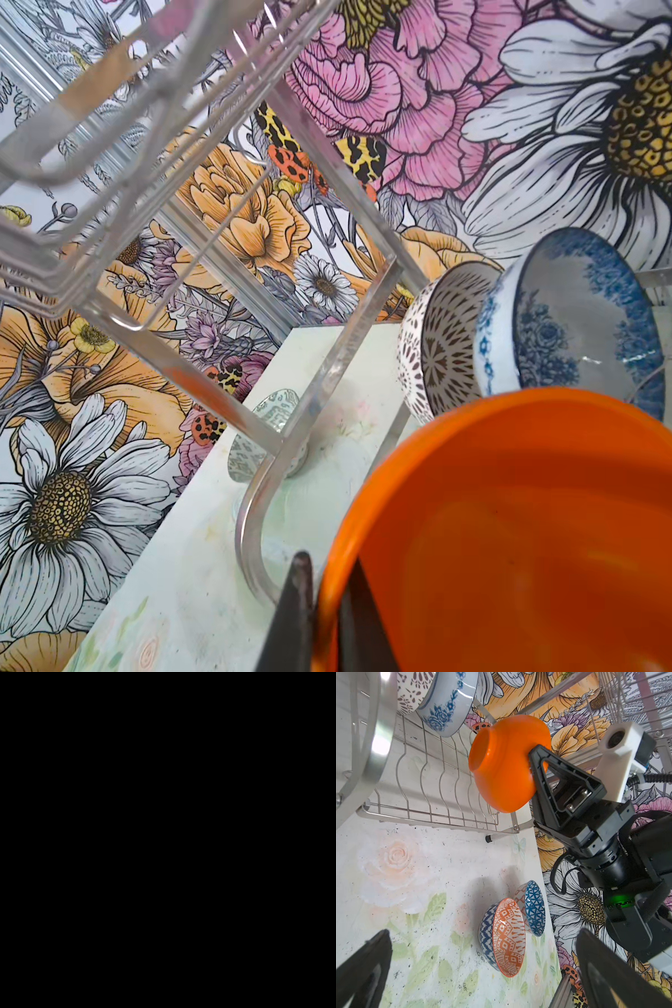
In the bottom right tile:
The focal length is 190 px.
Judging by the wrist camera, the tool tip reaches alignment with the dish rack seen at (374, 744) by moving up.
The along-axis distance from the fingertips to the blue floral bowl seen at (447, 709) works out to 21.4 cm.
The axial distance from the jaws to the dish rack seen at (374, 744) is 6.1 cm.
The alignment correction needed for the blue floral bowl seen at (447, 709) in the tool frame is 4.3 cm left and 11.1 cm up.
